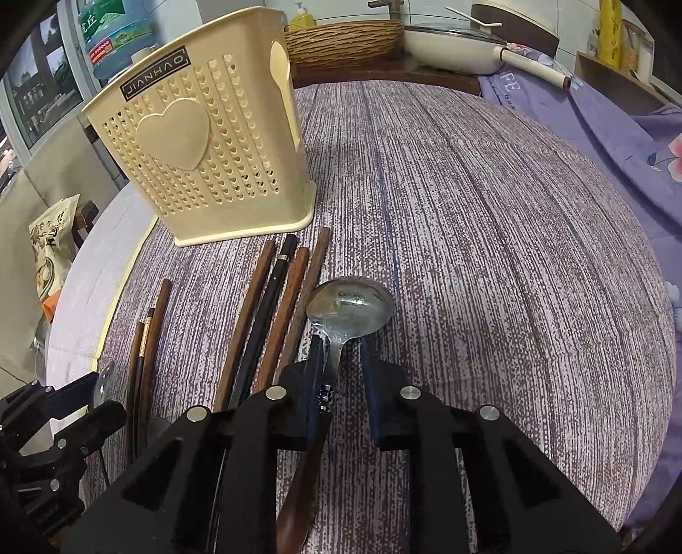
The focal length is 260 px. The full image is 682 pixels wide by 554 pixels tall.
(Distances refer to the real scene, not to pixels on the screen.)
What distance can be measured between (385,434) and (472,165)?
0.245 meters

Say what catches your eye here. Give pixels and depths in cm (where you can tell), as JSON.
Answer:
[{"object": "cream perforated utensil holder", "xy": [200, 162], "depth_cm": 13.9}, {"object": "white pan", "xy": [451, 46]}, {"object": "snack bag", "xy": [51, 252]}, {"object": "wood-handled silver spoon", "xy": [350, 305], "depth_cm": 13.6}]

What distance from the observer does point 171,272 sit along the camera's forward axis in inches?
7.46

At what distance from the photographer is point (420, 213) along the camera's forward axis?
0.186m

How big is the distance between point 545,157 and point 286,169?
0.299 metres

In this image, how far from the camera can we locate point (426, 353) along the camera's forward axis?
12.8 centimetres

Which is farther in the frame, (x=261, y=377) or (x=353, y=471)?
(x=261, y=377)

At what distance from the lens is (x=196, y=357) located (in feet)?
0.469

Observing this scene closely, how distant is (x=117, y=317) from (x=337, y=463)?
217mm

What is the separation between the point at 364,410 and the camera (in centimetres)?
11.5

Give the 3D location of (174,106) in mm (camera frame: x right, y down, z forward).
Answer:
(-94, -95, 103)

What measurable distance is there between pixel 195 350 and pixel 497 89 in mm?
734

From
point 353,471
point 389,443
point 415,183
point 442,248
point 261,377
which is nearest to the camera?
point 389,443

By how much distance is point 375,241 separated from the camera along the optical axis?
17.6 centimetres

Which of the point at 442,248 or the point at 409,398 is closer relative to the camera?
the point at 409,398

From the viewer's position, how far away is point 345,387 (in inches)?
4.87

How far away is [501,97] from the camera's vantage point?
42.5 centimetres

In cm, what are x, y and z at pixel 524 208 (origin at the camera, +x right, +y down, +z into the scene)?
(15.5, -5.6, 17.6)
